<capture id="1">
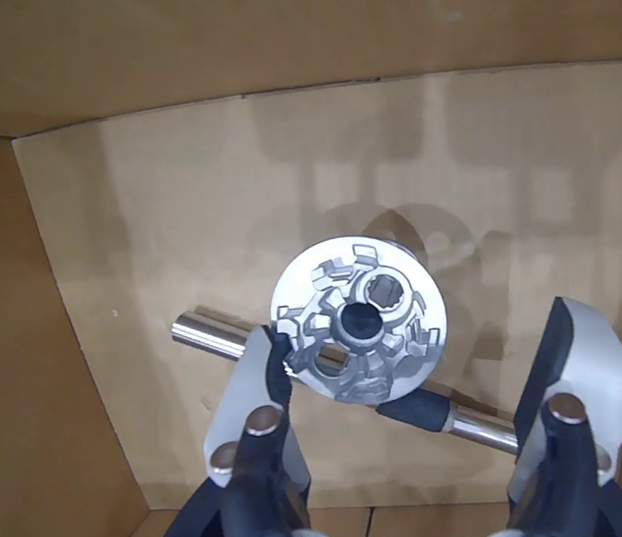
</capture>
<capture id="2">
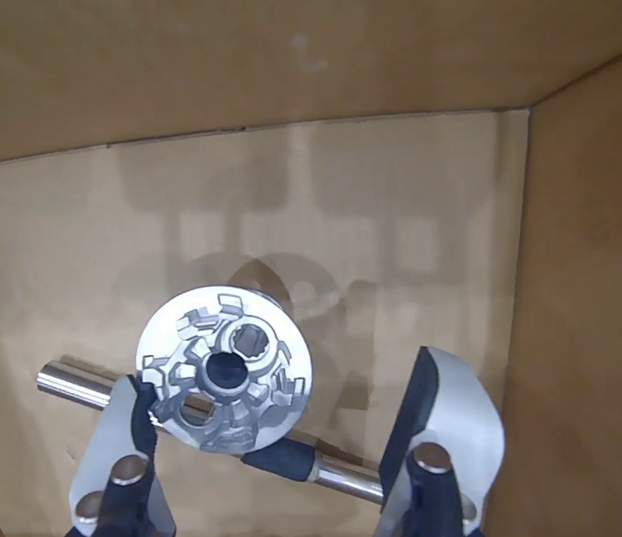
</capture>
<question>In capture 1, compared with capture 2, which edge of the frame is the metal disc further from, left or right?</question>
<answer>left</answer>
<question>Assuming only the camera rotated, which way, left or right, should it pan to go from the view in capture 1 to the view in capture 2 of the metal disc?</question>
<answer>right</answer>
